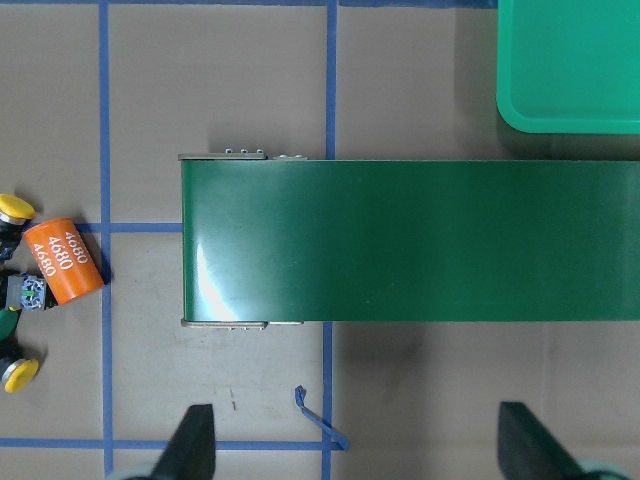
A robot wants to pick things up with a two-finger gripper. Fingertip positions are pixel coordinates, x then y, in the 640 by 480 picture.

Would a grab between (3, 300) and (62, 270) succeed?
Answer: No

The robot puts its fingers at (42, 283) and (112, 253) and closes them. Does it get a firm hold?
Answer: Yes

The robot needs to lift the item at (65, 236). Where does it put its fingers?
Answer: [[36, 270], [107, 244]]

